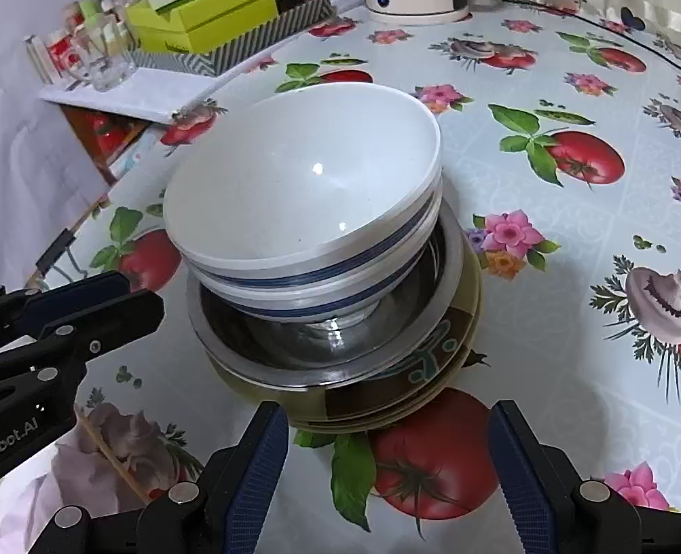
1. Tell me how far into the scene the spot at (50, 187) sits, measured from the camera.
Approximately 92.2 centimeters
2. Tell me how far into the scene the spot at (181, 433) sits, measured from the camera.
Approximately 21.3 centimeters
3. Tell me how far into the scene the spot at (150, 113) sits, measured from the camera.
Approximately 47.3 centimeters
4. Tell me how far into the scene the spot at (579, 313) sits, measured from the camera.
Approximately 20.7 centimeters
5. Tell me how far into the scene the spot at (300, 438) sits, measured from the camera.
Approximately 19.9 centimeters
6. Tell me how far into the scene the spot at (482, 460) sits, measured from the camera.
Approximately 17.5 centimeters
